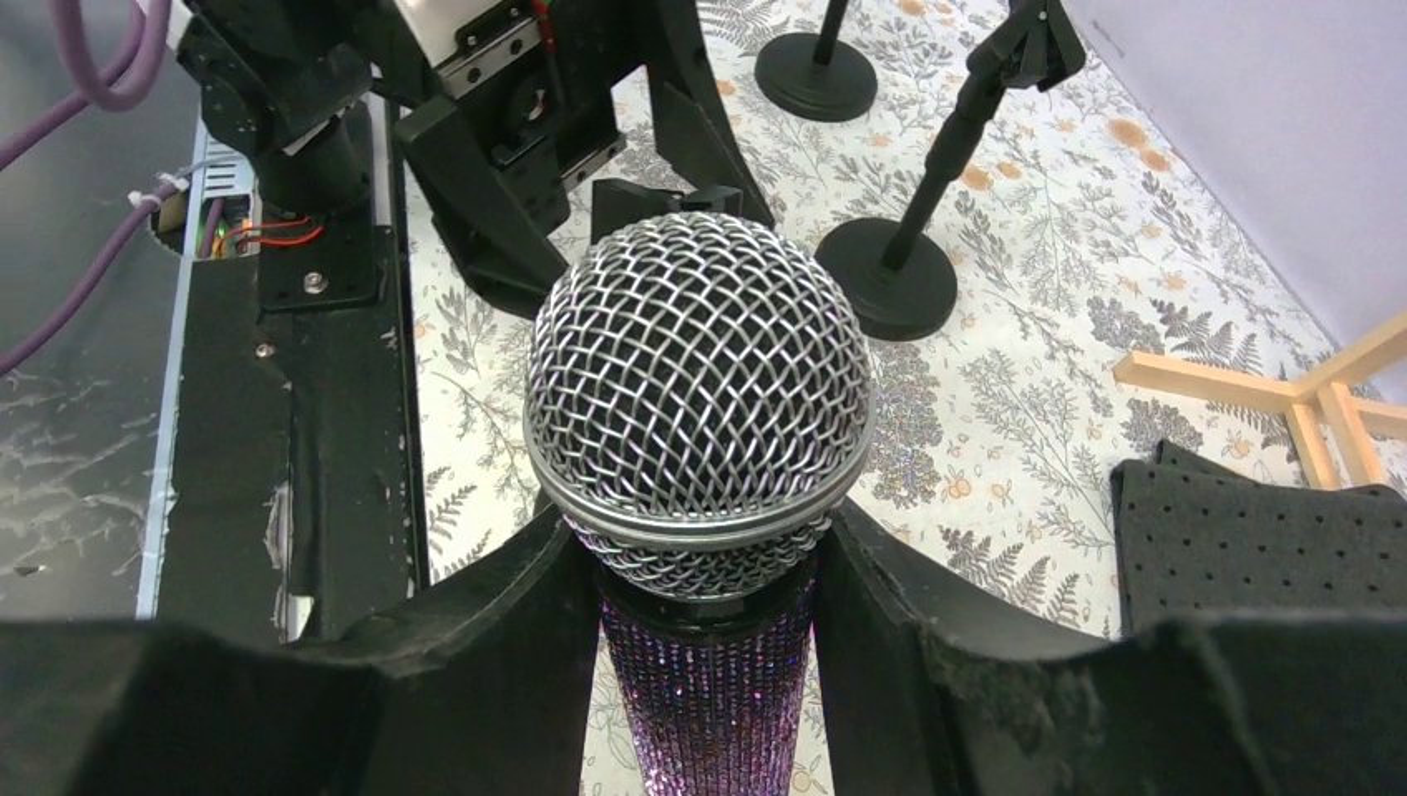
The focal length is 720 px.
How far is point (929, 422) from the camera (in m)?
0.482
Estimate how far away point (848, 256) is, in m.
0.531
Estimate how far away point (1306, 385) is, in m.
0.507
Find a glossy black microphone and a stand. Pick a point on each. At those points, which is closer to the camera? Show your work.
Glossy black microphone: pixel (701, 410), depth ≈ 8.9 cm
Stand: pixel (818, 82), depth ≈ 63.9 cm
Compare the depths: 8.9 < 63.9
Closer: glossy black microphone
